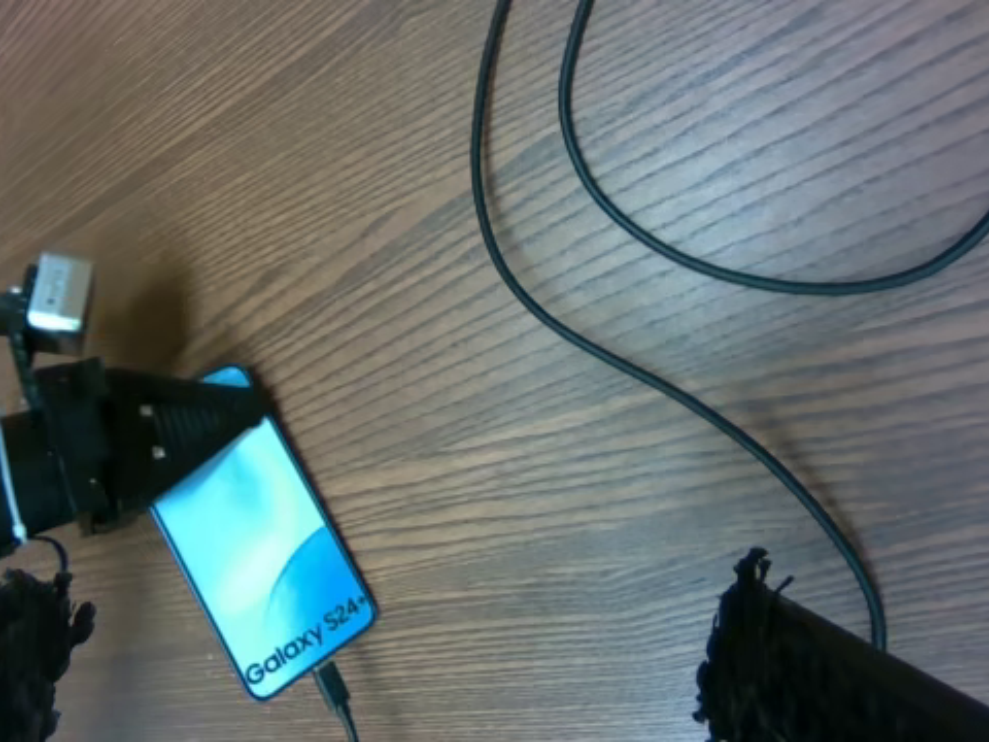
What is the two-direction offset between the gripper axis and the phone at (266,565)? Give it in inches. left 2.7 inches, down 6.8 inches
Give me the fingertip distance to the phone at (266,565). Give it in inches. around 10.9 inches
